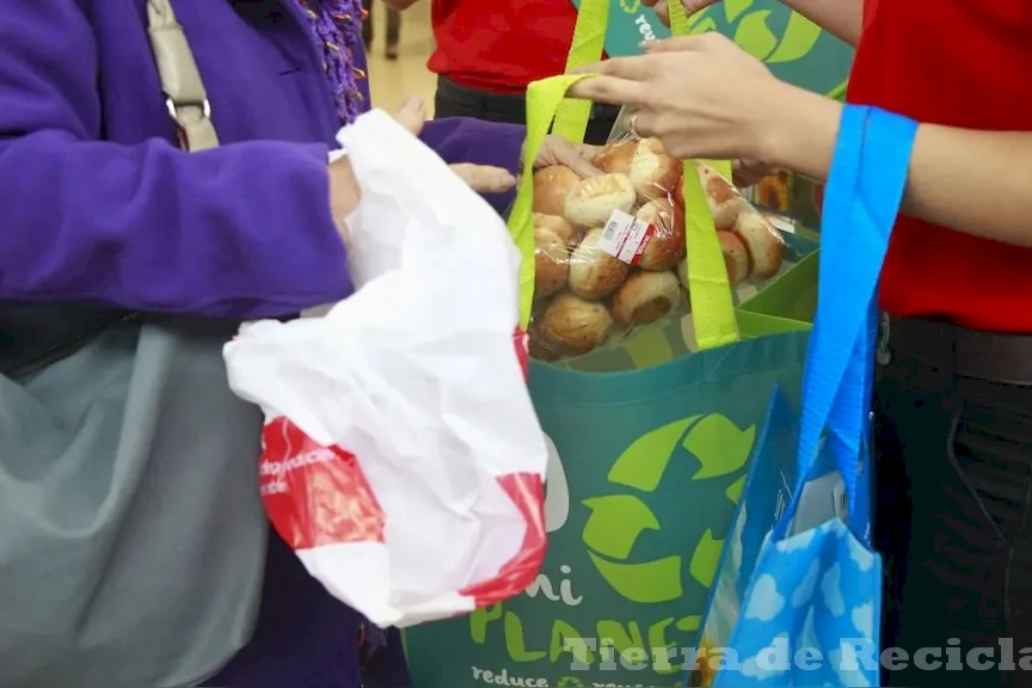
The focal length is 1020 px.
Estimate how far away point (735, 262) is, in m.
0.94
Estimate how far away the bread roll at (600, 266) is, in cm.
86.7
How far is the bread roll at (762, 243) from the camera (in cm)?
96.1
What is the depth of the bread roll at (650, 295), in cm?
89.2
